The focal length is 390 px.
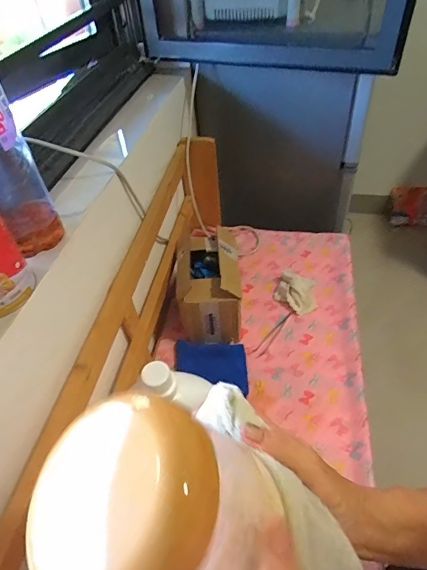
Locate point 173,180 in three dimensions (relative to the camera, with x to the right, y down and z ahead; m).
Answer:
(-0.098, -0.259, 0.957)

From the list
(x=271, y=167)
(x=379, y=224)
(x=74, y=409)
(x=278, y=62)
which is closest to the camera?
(x=74, y=409)

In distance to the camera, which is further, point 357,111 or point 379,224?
point 379,224

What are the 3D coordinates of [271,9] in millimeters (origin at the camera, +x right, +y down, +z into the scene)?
(142, -681, 955)

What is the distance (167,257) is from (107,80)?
529 mm

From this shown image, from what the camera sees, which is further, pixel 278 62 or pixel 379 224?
pixel 379 224

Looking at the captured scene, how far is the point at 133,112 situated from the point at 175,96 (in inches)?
5.09

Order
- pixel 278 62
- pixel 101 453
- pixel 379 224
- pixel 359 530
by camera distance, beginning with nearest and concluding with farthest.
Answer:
pixel 101 453
pixel 359 530
pixel 278 62
pixel 379 224

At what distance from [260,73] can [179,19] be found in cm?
25.7

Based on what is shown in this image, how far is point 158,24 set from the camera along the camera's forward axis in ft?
3.29

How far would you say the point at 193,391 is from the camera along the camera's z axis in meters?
0.66

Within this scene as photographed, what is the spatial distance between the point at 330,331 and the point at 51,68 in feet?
3.27

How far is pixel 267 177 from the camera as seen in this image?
4.520ft

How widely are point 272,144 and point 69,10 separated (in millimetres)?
654

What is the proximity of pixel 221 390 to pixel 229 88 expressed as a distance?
1.03 m

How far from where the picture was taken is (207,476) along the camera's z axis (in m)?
0.18

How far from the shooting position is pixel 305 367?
2.948 feet

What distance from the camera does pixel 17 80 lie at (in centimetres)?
102.5

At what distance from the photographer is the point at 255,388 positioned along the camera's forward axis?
857 millimetres

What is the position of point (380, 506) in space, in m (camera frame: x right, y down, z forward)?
(0.125, 0.165, 0.289)

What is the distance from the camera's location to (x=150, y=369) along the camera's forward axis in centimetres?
61.2

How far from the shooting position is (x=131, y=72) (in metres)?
1.05

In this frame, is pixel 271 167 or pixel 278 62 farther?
pixel 271 167
